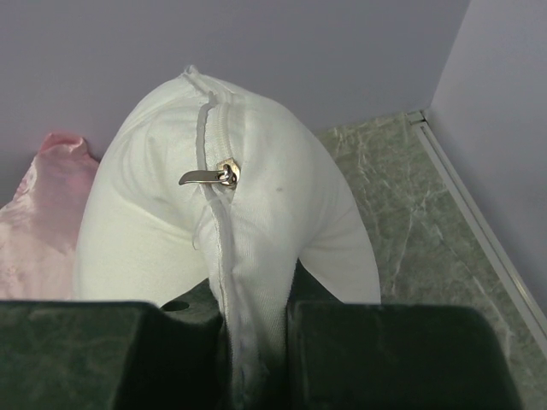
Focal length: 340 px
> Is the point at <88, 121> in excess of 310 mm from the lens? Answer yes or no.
Yes.
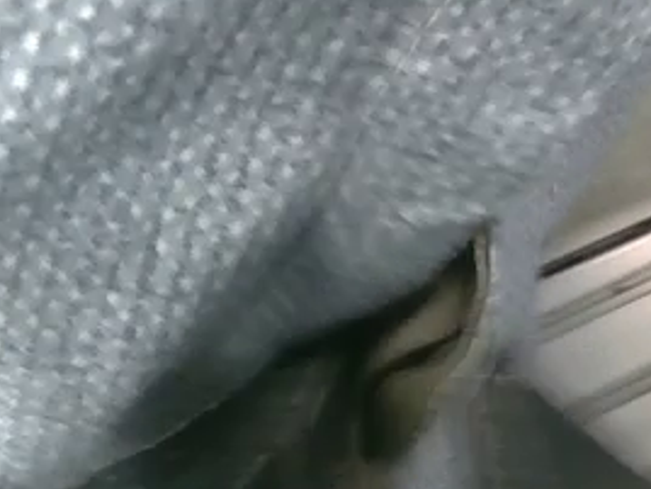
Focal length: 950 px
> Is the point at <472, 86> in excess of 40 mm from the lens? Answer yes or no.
Yes.
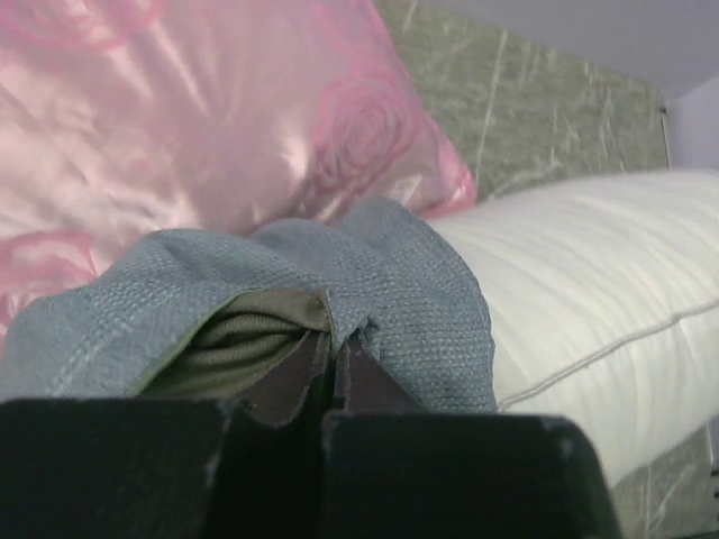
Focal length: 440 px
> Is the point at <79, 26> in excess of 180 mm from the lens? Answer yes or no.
Yes.
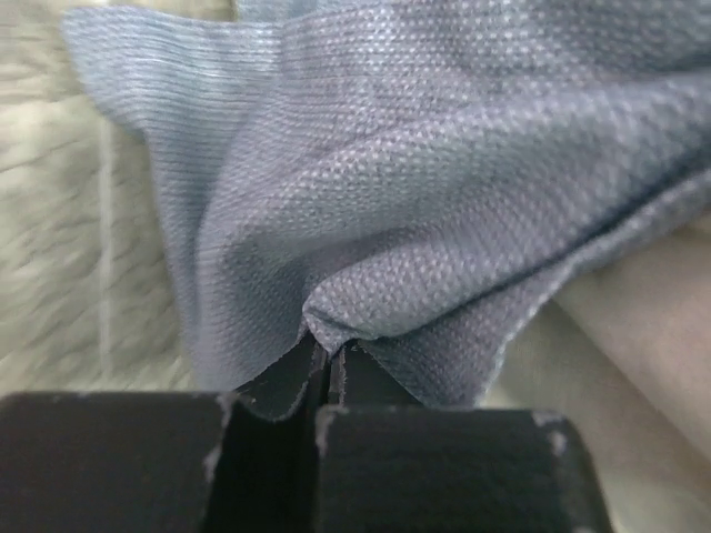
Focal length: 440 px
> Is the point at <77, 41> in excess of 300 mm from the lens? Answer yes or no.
No.
